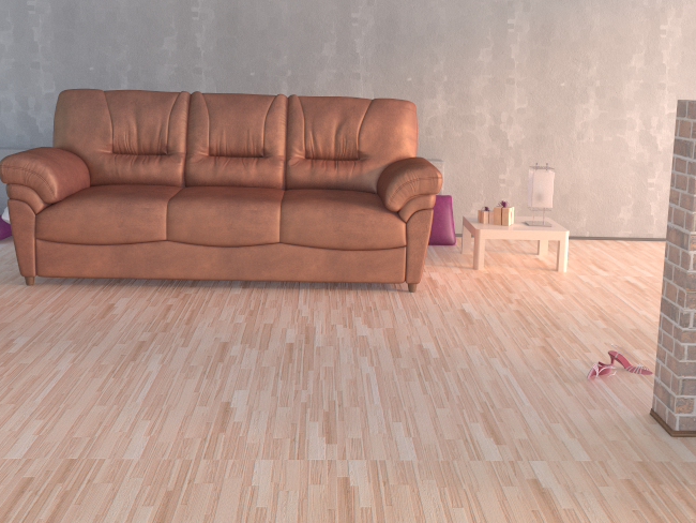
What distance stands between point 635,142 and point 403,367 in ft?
11.7

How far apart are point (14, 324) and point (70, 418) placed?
1.21 m

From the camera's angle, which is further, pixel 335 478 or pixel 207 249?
pixel 207 249

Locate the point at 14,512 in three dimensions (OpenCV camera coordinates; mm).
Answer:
(-829, 624, 2424)

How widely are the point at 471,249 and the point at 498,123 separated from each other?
943 millimetres

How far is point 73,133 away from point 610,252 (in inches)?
134

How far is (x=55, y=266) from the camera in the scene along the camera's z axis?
4773 mm

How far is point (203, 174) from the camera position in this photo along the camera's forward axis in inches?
208

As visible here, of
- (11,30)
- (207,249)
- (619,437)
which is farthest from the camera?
(11,30)

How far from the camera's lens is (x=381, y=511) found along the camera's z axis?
8.08 feet

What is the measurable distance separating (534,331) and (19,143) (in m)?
3.87

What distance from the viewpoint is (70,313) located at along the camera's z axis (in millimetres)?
4315

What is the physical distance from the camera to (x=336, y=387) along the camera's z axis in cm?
340

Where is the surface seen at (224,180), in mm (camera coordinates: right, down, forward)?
(-685, -449, 5285)

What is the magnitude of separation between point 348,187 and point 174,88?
169 cm

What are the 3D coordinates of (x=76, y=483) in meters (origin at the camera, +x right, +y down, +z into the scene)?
(-0.72, 0.59, 2.59)

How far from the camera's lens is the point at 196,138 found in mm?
5354

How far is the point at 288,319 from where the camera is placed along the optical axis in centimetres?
429

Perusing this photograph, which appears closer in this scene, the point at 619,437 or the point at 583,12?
the point at 619,437

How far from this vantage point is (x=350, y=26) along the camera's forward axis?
6.28 metres

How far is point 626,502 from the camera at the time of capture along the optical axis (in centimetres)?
254

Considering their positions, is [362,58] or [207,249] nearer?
[207,249]

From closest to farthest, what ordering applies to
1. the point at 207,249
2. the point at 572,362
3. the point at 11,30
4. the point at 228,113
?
the point at 572,362 → the point at 207,249 → the point at 228,113 → the point at 11,30
